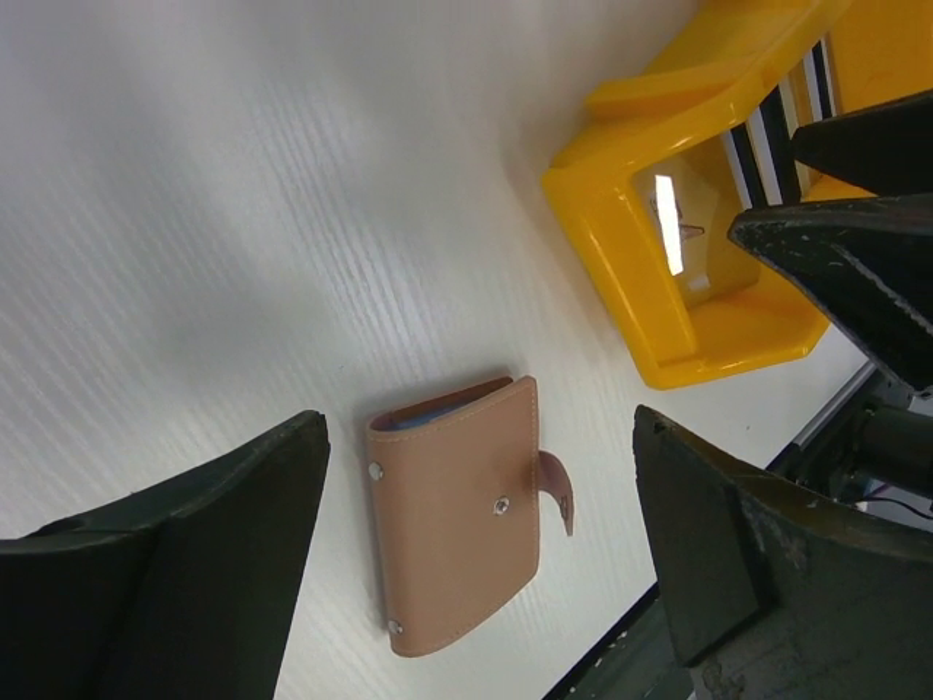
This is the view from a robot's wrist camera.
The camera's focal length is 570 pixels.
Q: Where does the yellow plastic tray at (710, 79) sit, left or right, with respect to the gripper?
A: Right, judging by the image.
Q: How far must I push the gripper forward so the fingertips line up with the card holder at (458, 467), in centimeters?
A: Roughly 2.6 centimeters.
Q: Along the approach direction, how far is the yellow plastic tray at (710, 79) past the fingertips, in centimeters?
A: That'd be 11.0 centimeters.
